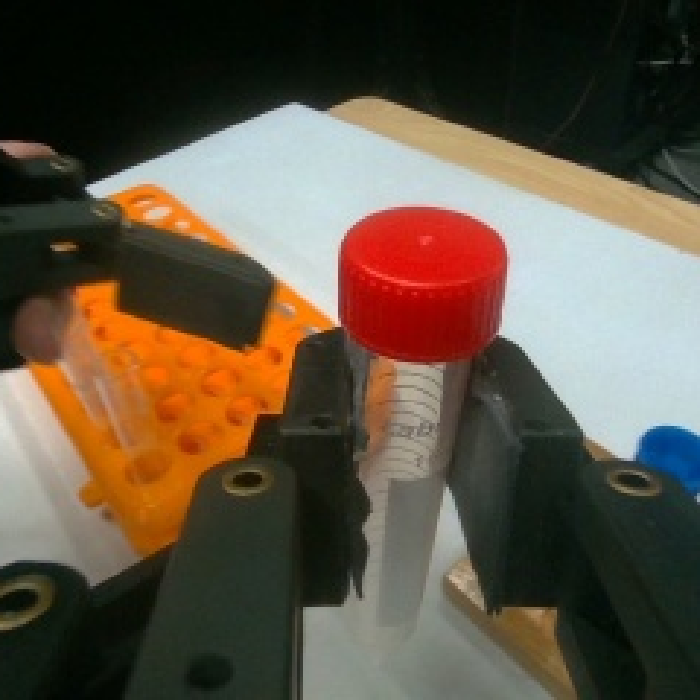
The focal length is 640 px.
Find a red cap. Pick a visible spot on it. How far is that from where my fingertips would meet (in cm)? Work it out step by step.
Where the fingertips would meet: pixel (390, 386), depth ~ 11.2 cm
Red cap: pixel (424, 258), depth ~ 6.7 cm
Ahead = object depth - fingertip depth = 6.7 - 11.2 = -4.5 cm
Right of the fingertips ~ 0.0 cm
Down from the fingertips ~ -1.6 cm
Straight-line distance = sqrt(ahead**2 + right**2 + down**2) = sqrt((-4.5)**2 + 0.0**2 + (-1.6)**2) = 4.8 cm
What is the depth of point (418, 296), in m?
0.07
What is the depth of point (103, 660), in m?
0.06
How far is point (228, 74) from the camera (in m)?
1.31
